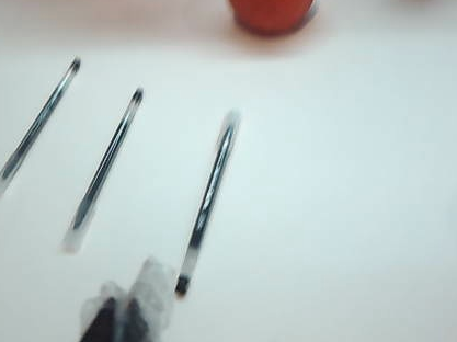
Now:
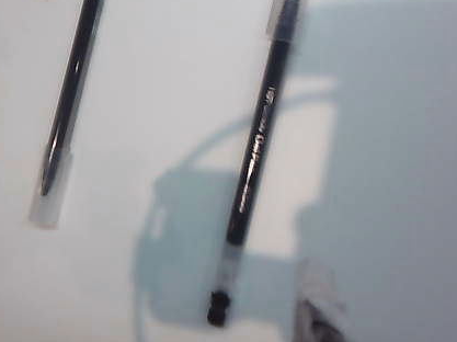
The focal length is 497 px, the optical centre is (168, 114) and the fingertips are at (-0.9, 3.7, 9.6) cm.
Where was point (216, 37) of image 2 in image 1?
[188, 149]
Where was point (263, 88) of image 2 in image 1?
[213, 170]
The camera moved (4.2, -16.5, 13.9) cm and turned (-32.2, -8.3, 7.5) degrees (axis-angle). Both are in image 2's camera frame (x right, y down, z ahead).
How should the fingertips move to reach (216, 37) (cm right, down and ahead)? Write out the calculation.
In image 1: (188, 149)
Lens distortion: small
Corrected for the turn = (188, 149) rotated by (32.2, 8.3, -7.5) degrees = (255, -163)
Disparity in y = -163 - 37 = -200 px
Pixels from centre = -163 - 114 = -277 px
Depth = (focal length · move down - pixels from centre · move ahead) / disparity = (497 · (-16.5) - (-277) · 13.9) / (-200) = (-8200.5 - (-3850.3)) / (-200) = -4350.2 / (-200) = 21.8 cm
Right of the camera = (x - centre x) · depth / focal length = (216 - 168) · 21.8 / 497 = 2.1 cm
Down from the camera = (y - centre y) · depth / focal length = (37 - 114) · 21.8 / 497 = -3.4 cm
Offset = (right, down, depth) - fingertips = (2.1, -3.4, 21.8) - (-0.9, 3.7, 9.6) = (3.0, -7.1, 12.2) cm
Would closing now pinch that exact spot? no
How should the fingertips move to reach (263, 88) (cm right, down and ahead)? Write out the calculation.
In image 1: (213, 170)
Lens distortion: small
Corrected for the turn = (213, 170) rotated by (32.2, 8.3, -7.5) degrees = (286, -141)
Disparity in y = -141 - 88 = -229 px
Pixels from centre = -141 - 114 = -255 px
Depth = (focal length · move down - pixels from centre · move ahead) / disparity = (497 · (-16.5) - (-255) · 13.9) / (-229) = (-8200.5 - (-3544.5)) / (-229) = -4656 / (-229) = 20.3 cm
Right of the camera = (x - centre x) · depth / focal length = (263 - 168) · 20.3 / 497 = 3.9 cm
Down from the camera = (y - centre y) · depth / focal length = (88 - 114) · 20.3 / 497 = -1.1 cm
Offset = (right, down, depth) - fingertips = (3.9, -1.1, 20.3) - (-0.9, 3.7, 9.6) = (4.8, -4.8, 10.7) cm
Would closing now pinch that exact spot? no
